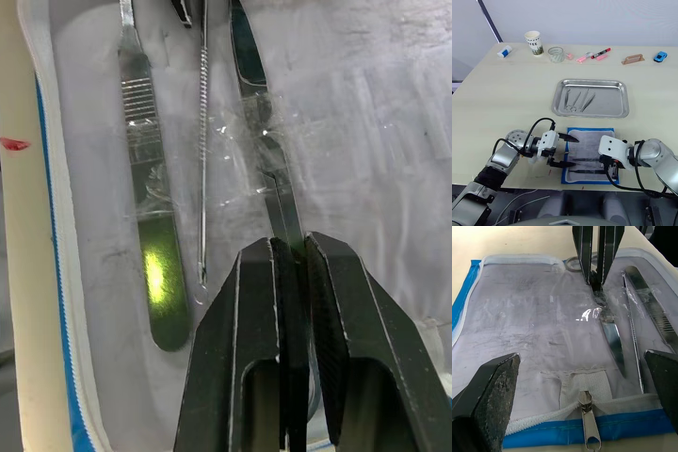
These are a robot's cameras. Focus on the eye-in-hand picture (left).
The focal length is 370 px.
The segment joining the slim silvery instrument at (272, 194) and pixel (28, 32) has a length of 4 inches.
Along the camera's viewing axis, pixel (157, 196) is 4 inches out.
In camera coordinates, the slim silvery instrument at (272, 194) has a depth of 4 inches.
